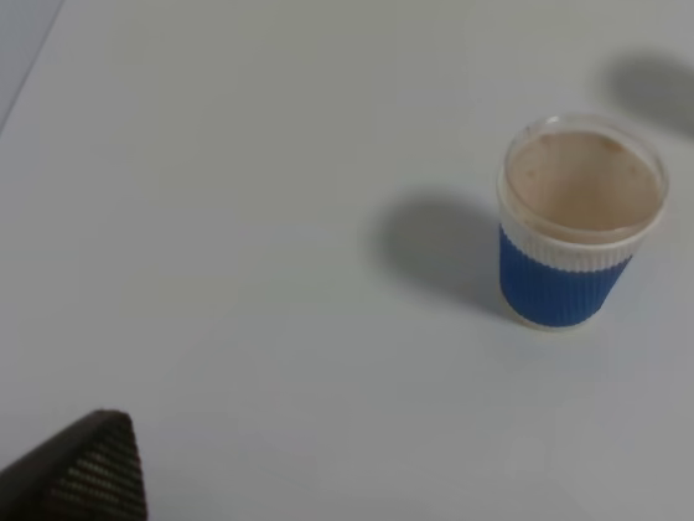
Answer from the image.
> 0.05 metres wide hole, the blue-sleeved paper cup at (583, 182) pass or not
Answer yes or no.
No.
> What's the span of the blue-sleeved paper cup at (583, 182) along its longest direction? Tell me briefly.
Roughly 0.104 metres at its longest.
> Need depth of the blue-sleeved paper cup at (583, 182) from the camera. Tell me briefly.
0.362 metres.
